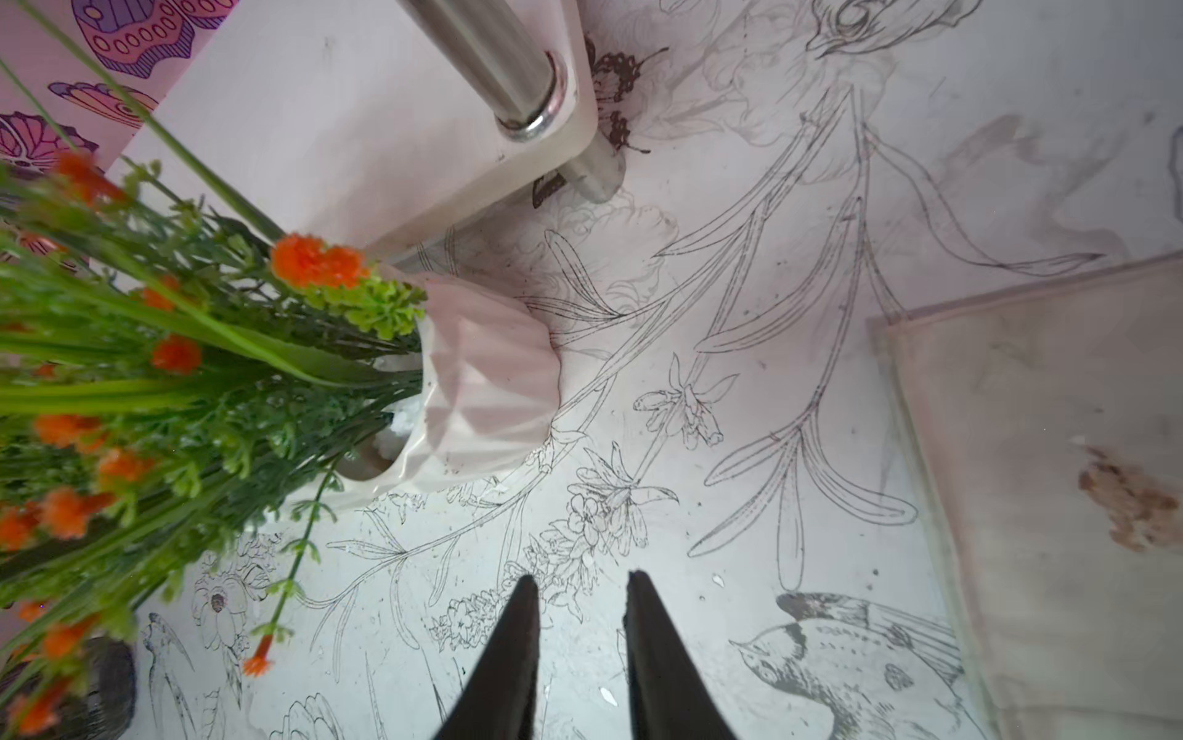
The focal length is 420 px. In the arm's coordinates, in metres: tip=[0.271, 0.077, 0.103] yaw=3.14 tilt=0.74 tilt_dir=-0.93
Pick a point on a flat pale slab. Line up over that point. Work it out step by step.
Flat pale slab: at (1055, 479)
Going straight down, the gripper lands at: (690, 514)
Offset right in the picture ≈ 0.110 m
Offset up in the picture ≈ 0.023 m
Picture right, in the arm's axes = (cos(yaw), sin(yaw)) = (cos(3.14), sin(3.14)) = (-1.000, 0.002)
Picture up, in the arm's axes = (-sin(yaw), cos(yaw)) = (-0.002, -1.000)
Move = offset right × picture right + offset up × picture up = 0.110 × (-1.000, 0.002) + 0.023 × (-0.002, -1.000) = (-0.110, -0.023) m
Goal = tip + move = (0.271, 0.077) + (-0.110, -0.023) = (0.161, 0.054) m
Distance to move = √((-0.110)² + (-0.023)²) = 0.112 m
Lined up before moving (within 0.02 m)? 0.112 ≥ 0.02, so no
